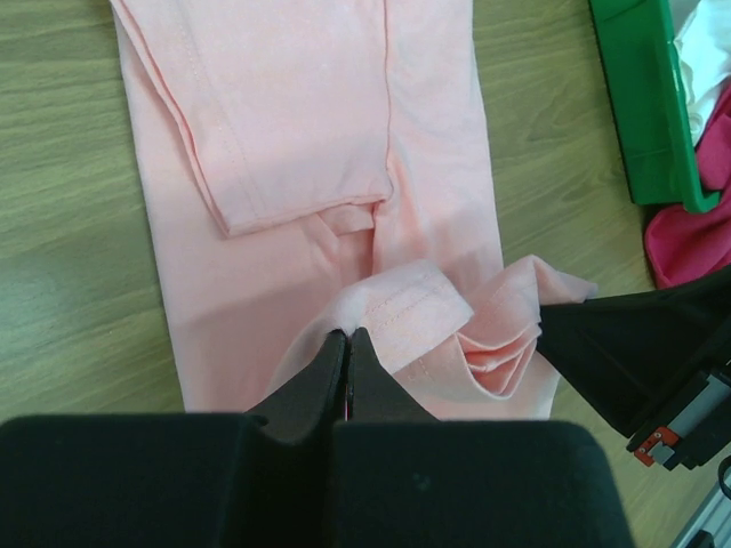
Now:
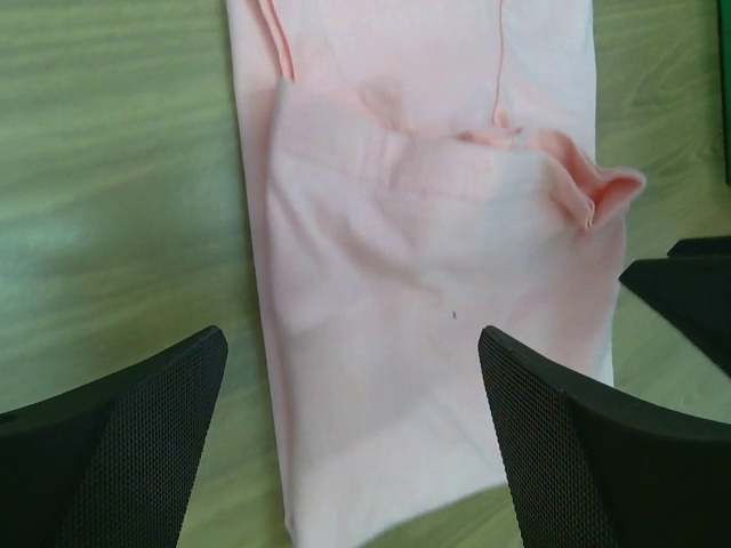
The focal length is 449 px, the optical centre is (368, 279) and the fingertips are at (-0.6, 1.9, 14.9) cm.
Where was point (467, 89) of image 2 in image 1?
[358, 141]
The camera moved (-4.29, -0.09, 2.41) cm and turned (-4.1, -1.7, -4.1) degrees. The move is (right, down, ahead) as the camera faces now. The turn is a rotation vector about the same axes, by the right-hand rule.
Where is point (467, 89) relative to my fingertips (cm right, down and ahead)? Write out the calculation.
In image 1: (358, 141)
Lens distortion: small
Corrected for the turn = (358, 141) rotated by (4.1, 1.7, 4.1) degrees = (383, 105)
Shift in x = 383 - 467 = -84 px
Pixels from centre = 383 - 368 = 15 px
Depth = (focal length * move right - pixels from centre * move ahead) / shift = (449 * (-4.29) - 15 * 2.41) / (-84) = (-1926.21 - 36.15) / (-84) = -1962.36 / (-84) = 23.4 cm
Right of the camera = (x - centre x) * depth / focal length = (467 - 368) * 23.4 / 449 = 5.2 cm
Down from the camera = (y - centre y) * depth / focal length = (89 - 279) * 23.4 / 449 = -9.9 cm
From the fingertips = (right, down, depth) - fingertips = (5.2, -9.9, 23.4) - (-0.6, 1.9, 14.9) = (5.8, -11.8, 8.5) cm
Would closing now pinch that exact spot? no
